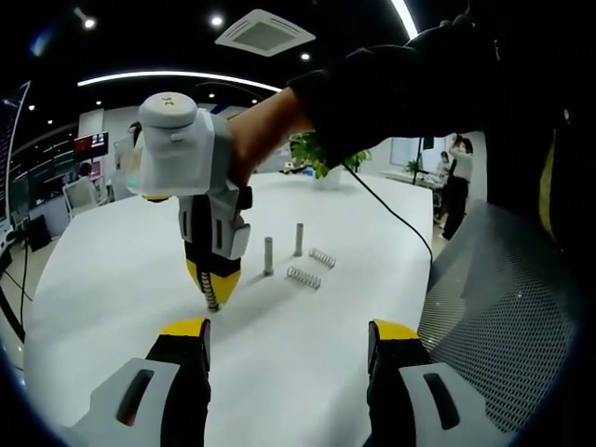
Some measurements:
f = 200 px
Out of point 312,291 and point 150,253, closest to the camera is point 312,291.
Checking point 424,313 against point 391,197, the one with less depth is point 424,313.
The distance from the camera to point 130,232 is 39.4 centimeters.
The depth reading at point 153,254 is 31.1 centimeters.
